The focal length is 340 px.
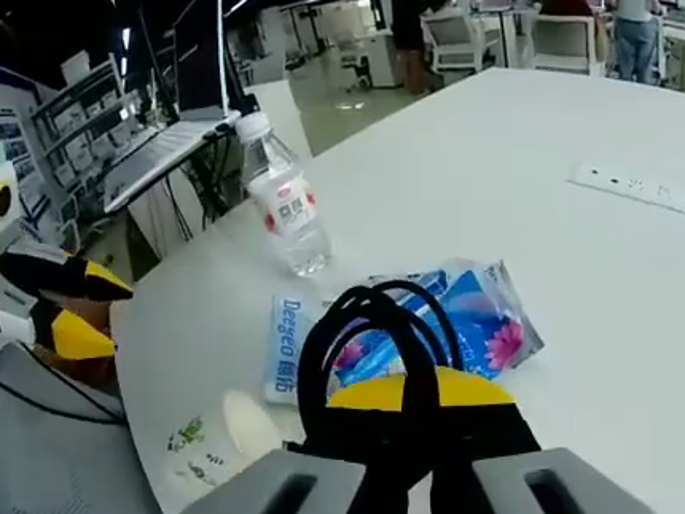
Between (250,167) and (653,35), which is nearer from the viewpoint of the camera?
(250,167)

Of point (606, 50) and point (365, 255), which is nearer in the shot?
point (365, 255)

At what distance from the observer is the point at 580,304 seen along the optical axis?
0.738 ft

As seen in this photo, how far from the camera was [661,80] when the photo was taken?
4.830ft

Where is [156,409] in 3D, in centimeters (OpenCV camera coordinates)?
(-19.9, 16.0, 28.5)

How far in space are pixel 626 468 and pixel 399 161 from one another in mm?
501

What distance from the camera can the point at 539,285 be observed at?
257 mm

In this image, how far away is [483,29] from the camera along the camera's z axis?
2553mm

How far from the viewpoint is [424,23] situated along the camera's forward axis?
2.265m

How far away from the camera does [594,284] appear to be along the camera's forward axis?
23.2 centimetres

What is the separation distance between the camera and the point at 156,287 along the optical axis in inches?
18.17

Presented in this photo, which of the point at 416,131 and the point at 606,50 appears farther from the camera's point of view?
the point at 606,50

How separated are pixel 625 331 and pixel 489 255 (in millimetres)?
151

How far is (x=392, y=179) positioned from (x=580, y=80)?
64.6 centimetres

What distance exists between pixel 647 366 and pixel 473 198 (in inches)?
11.05

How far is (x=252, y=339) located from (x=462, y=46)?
9.268 feet

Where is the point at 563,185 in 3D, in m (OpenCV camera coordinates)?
(0.270, -0.085, 0.344)

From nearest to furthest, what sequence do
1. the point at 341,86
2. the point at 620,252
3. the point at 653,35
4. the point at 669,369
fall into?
the point at 669,369 → the point at 620,252 → the point at 653,35 → the point at 341,86

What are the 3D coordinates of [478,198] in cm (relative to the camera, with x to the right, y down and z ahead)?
(16.4, -7.1, 37.9)

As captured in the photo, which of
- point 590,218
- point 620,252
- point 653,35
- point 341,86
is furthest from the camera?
point 341,86

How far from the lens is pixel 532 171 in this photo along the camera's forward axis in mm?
387

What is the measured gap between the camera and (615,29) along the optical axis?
4.584 feet

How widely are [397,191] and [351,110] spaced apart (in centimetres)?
340.5
